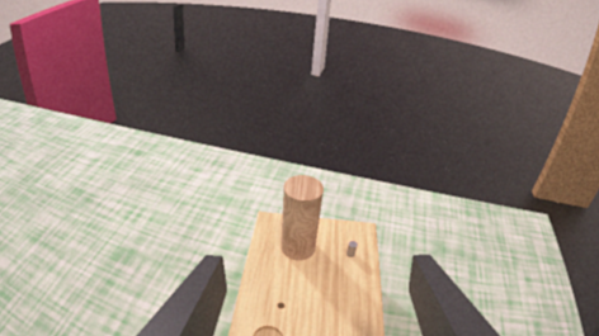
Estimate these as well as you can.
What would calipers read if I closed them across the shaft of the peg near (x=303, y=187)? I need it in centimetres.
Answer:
2.2
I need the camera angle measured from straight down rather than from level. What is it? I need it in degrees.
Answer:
54
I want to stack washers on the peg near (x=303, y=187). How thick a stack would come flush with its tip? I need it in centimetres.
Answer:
5.1
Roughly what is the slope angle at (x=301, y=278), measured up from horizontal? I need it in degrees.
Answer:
0
